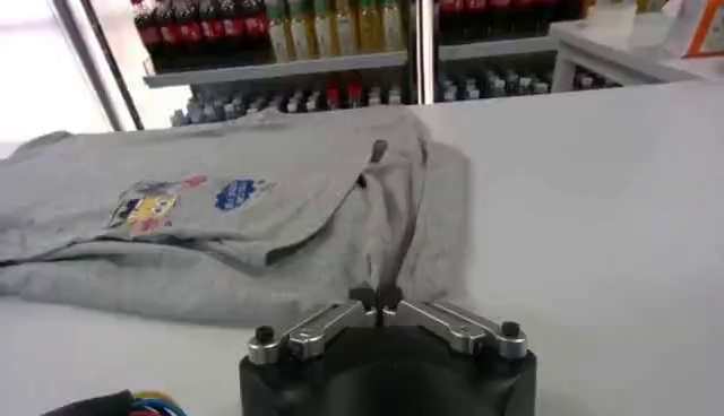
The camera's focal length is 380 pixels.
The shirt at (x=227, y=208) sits 12.8 inches from the camera.
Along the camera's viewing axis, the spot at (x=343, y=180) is 13.1 inches out.
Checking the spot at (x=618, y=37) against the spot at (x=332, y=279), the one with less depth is the spot at (x=332, y=279).
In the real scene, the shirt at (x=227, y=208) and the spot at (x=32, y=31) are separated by 89.8 inches, point to point.
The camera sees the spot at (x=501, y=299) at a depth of 8.6 inches.
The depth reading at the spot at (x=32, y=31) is 70.9 inches.
